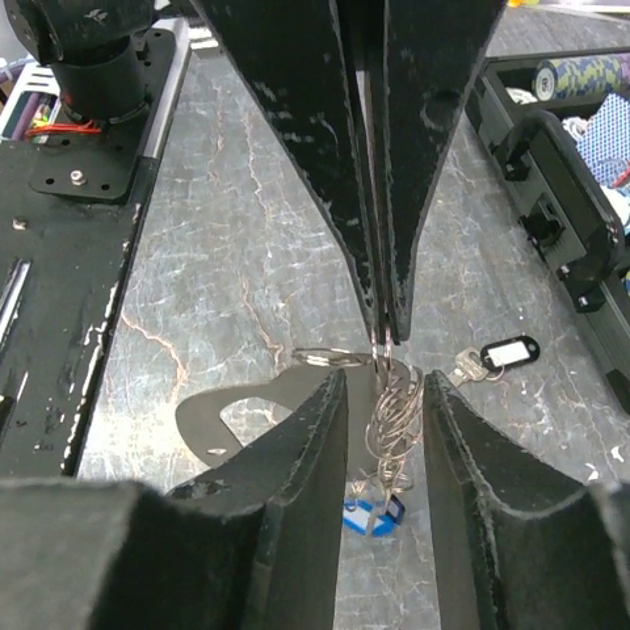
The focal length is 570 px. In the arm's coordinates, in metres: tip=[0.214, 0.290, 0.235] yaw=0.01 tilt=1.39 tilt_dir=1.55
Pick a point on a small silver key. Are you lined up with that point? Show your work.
Small silver key: at (469, 373)
Where the gripper would land if lowered straight down: (328, 520)
Error right in the image ≈ 0.095 m
Error up in the image ≈ 0.103 m
Image right, in the arm's axes = (cos(yaw), sin(yaw)) = (cos(0.01), sin(0.01)) = (1.000, 0.010)
Image up, in the arm's axes = (-sin(yaw), cos(yaw)) = (-0.010, 1.000)
Move = error right * image right + error up * image up = 0.095 * (1.000, 0.010) + 0.103 * (-0.010, 1.000) = (0.094, 0.104) m
New position = tip + move = (0.214, 0.290) + (0.094, 0.104) = (0.308, 0.394) m
Length of the move = sqrt(0.094^2 + 0.104^2) = 0.140 m
Lined up (within 0.02 m)? 0.140 >= 0.02, so no
